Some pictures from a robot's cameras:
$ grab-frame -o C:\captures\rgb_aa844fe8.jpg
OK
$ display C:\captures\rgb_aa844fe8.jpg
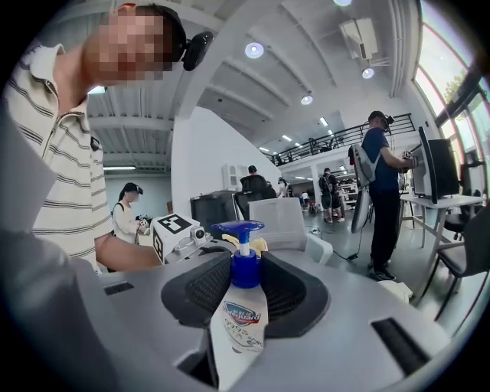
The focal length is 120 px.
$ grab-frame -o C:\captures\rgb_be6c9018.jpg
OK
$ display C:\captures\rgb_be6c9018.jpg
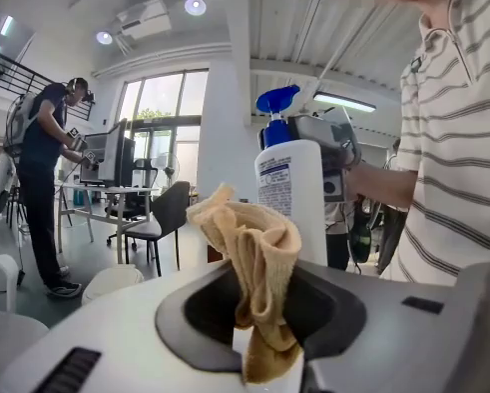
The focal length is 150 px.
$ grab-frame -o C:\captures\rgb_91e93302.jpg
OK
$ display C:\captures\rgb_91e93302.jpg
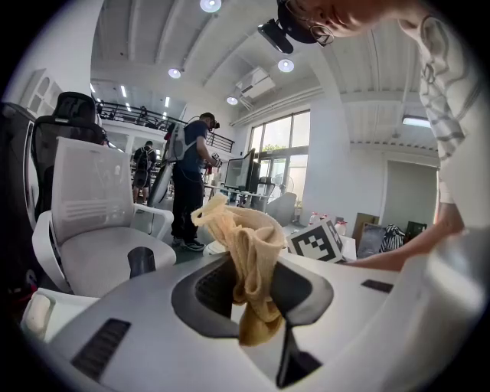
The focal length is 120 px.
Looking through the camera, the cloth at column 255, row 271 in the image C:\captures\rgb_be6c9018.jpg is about 0.3 ft away.
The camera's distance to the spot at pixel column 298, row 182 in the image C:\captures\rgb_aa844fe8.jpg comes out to 20.2 ft.
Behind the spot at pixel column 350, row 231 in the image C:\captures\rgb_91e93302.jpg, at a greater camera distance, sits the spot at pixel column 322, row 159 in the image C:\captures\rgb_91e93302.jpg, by 2.2 ft.
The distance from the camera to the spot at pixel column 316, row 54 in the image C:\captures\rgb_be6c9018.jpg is 4.5 ft.
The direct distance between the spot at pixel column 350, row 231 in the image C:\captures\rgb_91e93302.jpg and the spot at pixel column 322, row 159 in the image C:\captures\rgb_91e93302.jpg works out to 7.5 ft.
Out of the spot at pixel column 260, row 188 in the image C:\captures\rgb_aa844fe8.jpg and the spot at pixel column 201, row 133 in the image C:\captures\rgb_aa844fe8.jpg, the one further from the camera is the spot at pixel column 201, row 133 in the image C:\captures\rgb_aa844fe8.jpg.
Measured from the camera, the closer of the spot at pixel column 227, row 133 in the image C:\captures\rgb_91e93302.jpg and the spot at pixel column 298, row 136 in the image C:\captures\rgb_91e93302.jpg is the spot at pixel column 298, row 136 in the image C:\captures\rgb_91e93302.jpg.
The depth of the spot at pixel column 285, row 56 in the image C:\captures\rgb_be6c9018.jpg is 5.0 ft.
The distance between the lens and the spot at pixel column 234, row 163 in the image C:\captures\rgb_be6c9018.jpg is 12.3 ft.
